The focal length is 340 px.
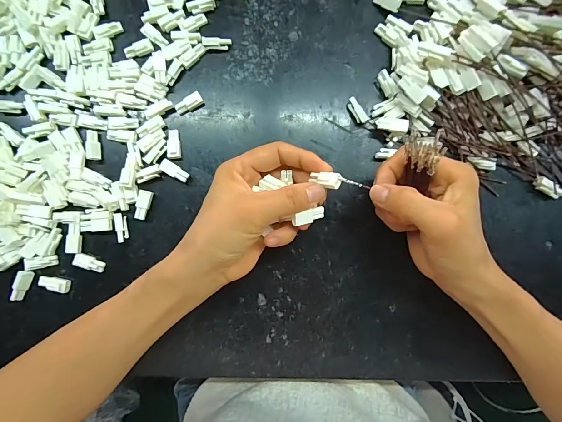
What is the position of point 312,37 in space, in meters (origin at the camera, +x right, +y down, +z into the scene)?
(0.029, -0.160, 0.306)

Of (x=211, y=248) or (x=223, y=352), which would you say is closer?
(x=211, y=248)

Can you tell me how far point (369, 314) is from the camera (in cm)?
29.6

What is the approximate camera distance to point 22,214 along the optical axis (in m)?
0.287

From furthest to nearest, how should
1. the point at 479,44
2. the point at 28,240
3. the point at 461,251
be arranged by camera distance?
the point at 28,240 → the point at 479,44 → the point at 461,251

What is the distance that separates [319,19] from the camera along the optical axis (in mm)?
307

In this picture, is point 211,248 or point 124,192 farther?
point 124,192

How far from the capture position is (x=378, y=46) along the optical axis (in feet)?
1.001

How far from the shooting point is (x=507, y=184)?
302 mm

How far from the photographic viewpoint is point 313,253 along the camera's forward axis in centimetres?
29.8

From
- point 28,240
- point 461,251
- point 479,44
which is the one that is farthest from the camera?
point 28,240

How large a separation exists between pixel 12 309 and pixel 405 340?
0.343 meters

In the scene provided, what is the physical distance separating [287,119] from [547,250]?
263 mm

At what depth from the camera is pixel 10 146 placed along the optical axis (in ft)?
0.957

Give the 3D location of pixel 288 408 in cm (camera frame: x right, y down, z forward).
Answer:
(0.8, 18.9, 32.4)

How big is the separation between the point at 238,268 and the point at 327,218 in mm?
95

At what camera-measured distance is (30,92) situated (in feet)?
0.967

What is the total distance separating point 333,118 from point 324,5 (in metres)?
0.107

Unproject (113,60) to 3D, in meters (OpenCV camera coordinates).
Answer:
(-0.153, -0.138, 0.308)

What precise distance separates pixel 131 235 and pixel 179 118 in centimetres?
11.2

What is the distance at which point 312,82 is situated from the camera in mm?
305

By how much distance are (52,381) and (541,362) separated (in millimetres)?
369
